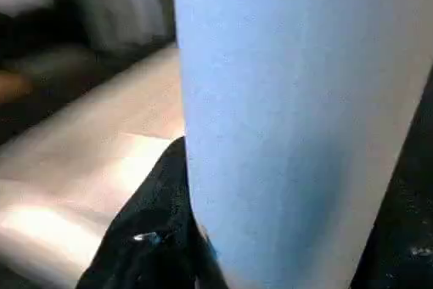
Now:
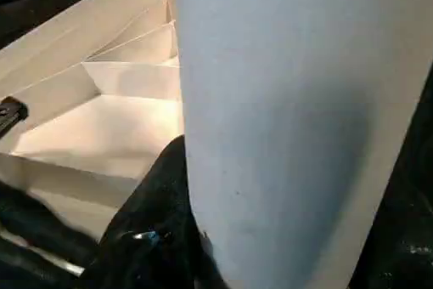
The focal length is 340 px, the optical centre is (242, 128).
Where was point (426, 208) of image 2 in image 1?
on the gripper
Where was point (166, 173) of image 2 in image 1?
on the gripper
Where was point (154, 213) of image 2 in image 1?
on the gripper
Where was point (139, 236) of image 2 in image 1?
on the gripper
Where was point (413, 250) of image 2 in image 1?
on the gripper
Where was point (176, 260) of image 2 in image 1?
on the gripper
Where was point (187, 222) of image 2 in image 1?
on the gripper
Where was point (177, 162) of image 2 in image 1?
on the gripper
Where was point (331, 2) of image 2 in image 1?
out of view
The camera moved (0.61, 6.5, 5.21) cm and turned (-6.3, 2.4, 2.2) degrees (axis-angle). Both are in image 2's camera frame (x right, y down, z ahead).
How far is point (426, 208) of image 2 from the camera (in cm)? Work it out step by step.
Match in image 1: it moves with the camera, so can't triangulate
Depth ~ 6.9 cm
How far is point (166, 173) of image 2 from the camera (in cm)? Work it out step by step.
Match in image 1: it moves with the camera, so can't triangulate
Depth ~ 7.7 cm
